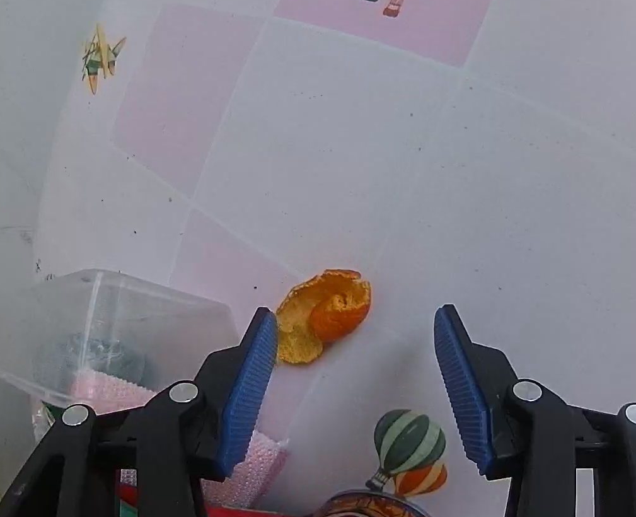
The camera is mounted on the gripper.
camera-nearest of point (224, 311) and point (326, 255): point (326, 255)
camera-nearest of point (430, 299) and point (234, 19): point (430, 299)
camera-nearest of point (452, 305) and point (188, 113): point (452, 305)
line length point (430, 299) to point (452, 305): 1.2 centimetres
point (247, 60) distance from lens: 14.6 centimetres
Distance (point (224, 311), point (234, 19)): 12.9 centimetres
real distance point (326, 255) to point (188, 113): 9.5 centimetres
